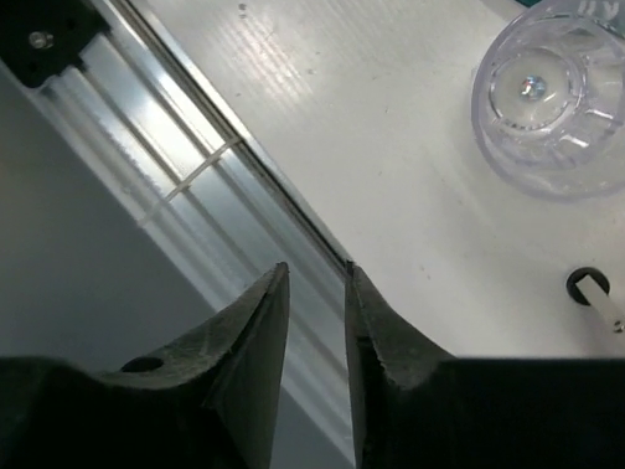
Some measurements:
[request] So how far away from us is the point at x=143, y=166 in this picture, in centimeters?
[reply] Somewhere near 32.7 centimeters.
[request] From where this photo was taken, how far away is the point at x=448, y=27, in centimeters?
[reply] About 26.5 centimeters.
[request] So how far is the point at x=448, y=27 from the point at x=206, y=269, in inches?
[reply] approx 8.7 inches
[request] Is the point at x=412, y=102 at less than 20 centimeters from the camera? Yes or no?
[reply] no
